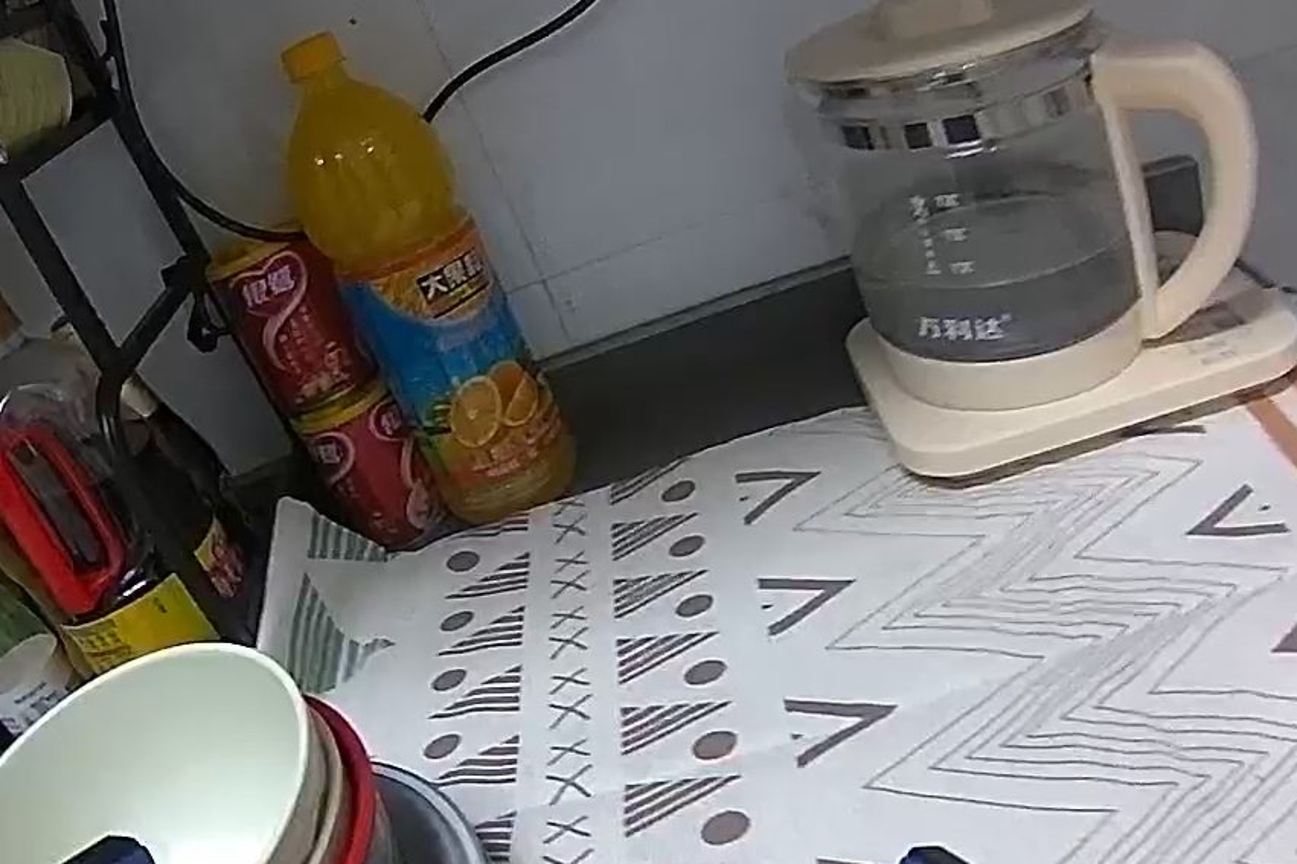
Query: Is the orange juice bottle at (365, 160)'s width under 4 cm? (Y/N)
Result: N
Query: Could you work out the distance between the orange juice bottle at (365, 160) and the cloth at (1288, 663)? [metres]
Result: roughly 0.451 m
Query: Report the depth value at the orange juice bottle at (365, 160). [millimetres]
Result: roughly 513 mm
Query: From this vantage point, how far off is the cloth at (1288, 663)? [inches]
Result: roughly 13.2 in
